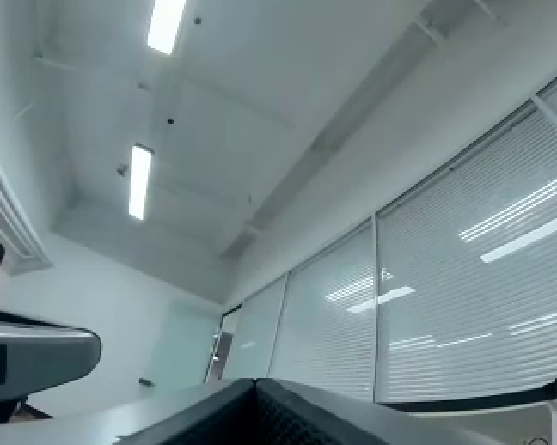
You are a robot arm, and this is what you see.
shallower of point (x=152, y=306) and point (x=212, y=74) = point (x=212, y=74)
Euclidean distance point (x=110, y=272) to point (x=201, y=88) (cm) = 298
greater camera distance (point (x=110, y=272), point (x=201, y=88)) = point (x=110, y=272)
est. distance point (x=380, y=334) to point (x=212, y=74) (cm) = 237
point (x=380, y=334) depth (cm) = 116
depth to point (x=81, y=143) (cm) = 286
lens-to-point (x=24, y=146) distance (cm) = 212
